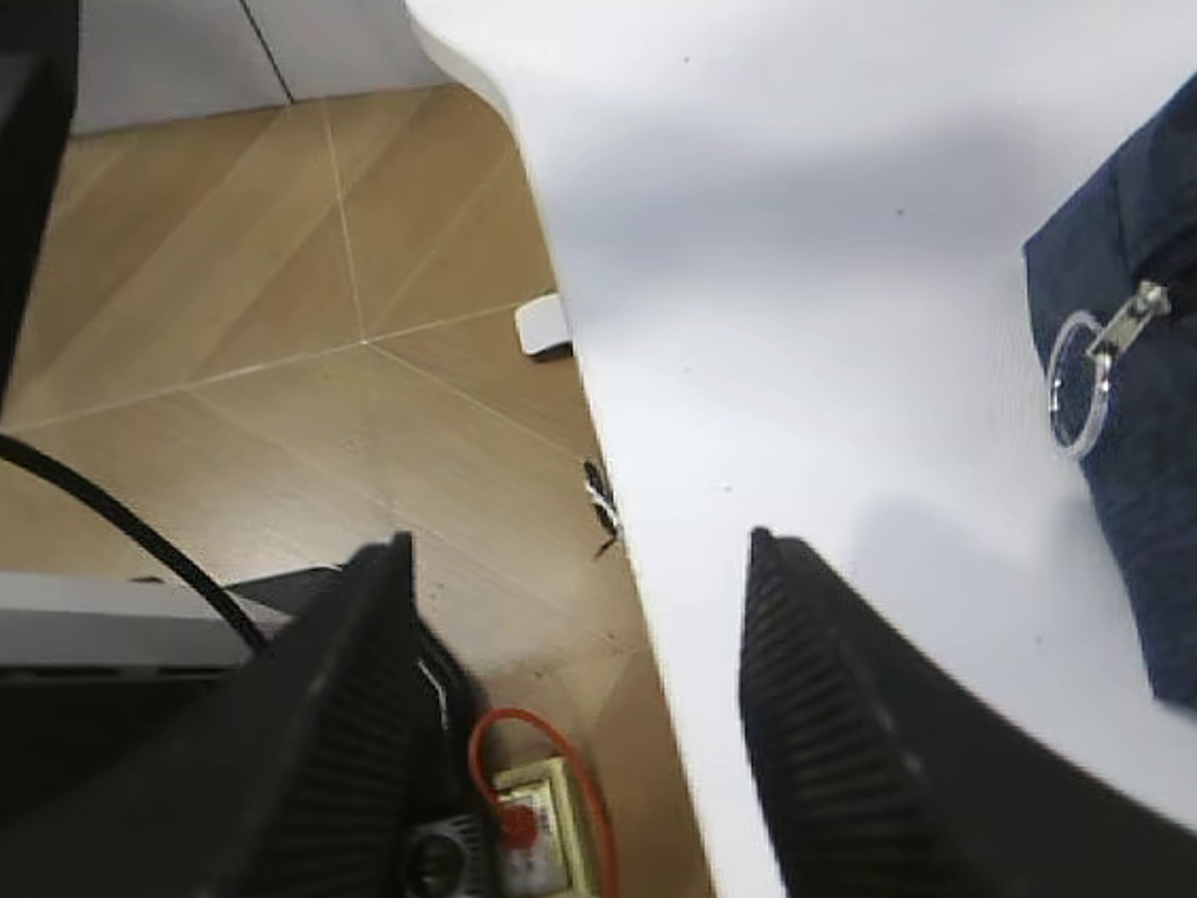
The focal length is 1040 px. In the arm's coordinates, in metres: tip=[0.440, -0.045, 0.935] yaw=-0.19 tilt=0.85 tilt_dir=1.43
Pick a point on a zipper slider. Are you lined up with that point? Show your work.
Zipper slider: pixel (1147, 306)
Where the gripper would land, going straight down: (610, 827)
Gap right in the image ≈ 0.114 m
Gap up in the image ≈ 0.073 m
Image right, in the arm's axes = (cos(yaw), sin(yaw)) = (cos(-0.19), sin(-0.19)) = (0.982, -0.189)
Image up, in the arm's axes = (-sin(yaw), cos(yaw)) = (0.189, 0.982)
Move = gap right * image right + gap up * image up = 0.114 * (0.982, -0.189) + 0.073 * (0.189, 0.982) = (0.126, 0.050) m
New position = tip + move = (0.440, -0.045) + (0.126, 0.050) = (0.566, 0.005) m
Distance to move = sqrt(0.126^2 + 0.050^2) = 0.136 m
Lined up (within 0.02 m)? 0.136 >= 0.02, so no
